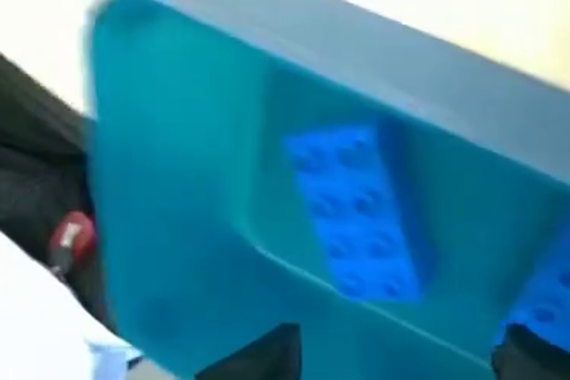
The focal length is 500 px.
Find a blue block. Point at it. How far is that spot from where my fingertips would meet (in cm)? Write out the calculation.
Where the fingertips would meet: pixel (401, 341), depth ≈ 10.9 cm
Blue block: pixel (344, 159), depth ≈ 15.6 cm
Ahead = object depth - fingertip depth = 15.6 - 10.9 = 4.7 cm
Right of the fingertips ≈ -1.3 cm
Down from the fingertips ≈ -4.9 cm
Distance = √(ahead² + right² + down²) = √(4.7² + (-1.3)² + (-4.9)²) = 6.9 cm
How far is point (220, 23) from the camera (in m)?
0.10
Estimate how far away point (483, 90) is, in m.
0.11
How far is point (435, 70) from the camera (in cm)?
11.5
